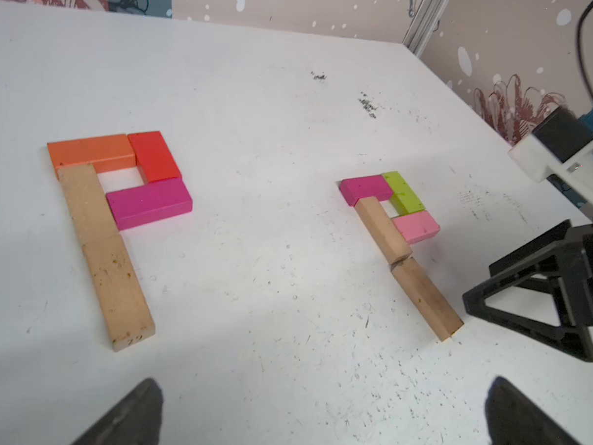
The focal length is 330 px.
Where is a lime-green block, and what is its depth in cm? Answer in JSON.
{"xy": [407, 202], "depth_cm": 39.5}
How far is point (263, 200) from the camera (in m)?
0.338
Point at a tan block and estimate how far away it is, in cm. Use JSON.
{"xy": [439, 315], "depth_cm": 30.6}
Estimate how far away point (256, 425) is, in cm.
21.6
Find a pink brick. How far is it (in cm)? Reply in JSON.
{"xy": [371, 186], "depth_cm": 39.0}
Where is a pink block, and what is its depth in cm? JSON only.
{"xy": [158, 200], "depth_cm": 27.9}
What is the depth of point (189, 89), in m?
0.412
